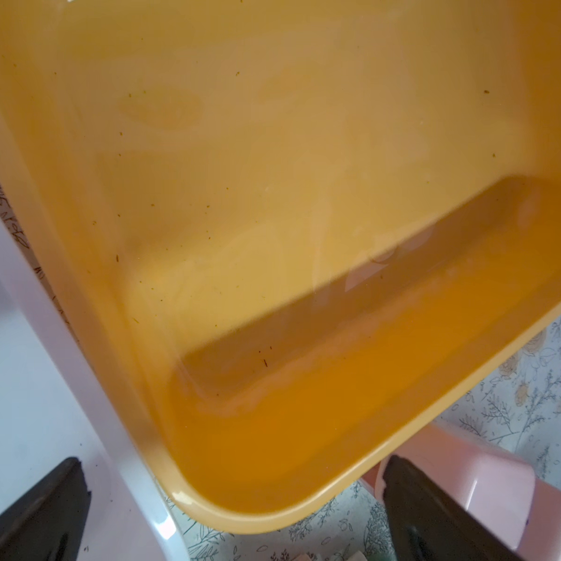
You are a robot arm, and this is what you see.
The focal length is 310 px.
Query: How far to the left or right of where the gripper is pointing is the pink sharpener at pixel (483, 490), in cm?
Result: 12.5 to the right
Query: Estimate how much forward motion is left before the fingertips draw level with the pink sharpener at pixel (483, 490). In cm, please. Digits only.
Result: 3.6
